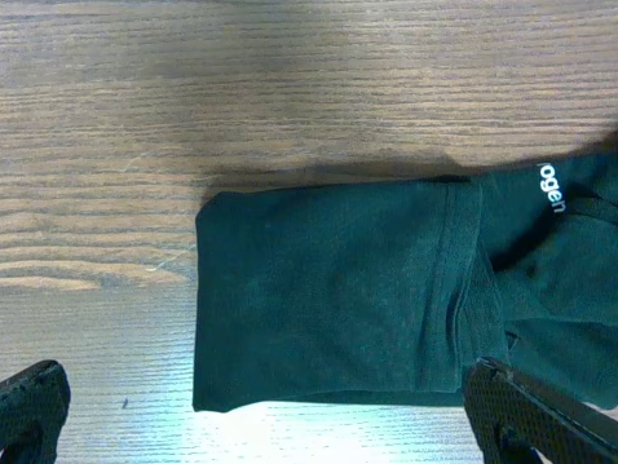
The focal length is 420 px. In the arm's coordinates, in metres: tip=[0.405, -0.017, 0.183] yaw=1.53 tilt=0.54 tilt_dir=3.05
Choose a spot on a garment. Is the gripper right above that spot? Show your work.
Garment: at (378, 282)
Spot straight below the gripper: (257, 309)
Error right in the picture ≈ 0.074 m
Error up in the picture ≈ 0.018 m
Picture right, in the arm's axes = (cos(yaw), sin(yaw)) = (cos(1.53), sin(1.53)) = (0.041, 0.999)
Picture up, in the arm's axes = (-sin(yaw), cos(yaw)) = (-0.999, 0.041)
Move = error right × picture right + error up × picture up = 0.074 × (0.041, 0.999) + 0.018 × (-0.999, 0.041) = (-0.015, 0.075) m
New position = tip + move = (0.405, -0.017) + (-0.015, 0.075) = (0.390, 0.058) m
Distance to move = √((-0.015)² + 0.075²) = 0.076 m
Lined up (within 0.02 m)? 0.076 ≥ 0.02, so no
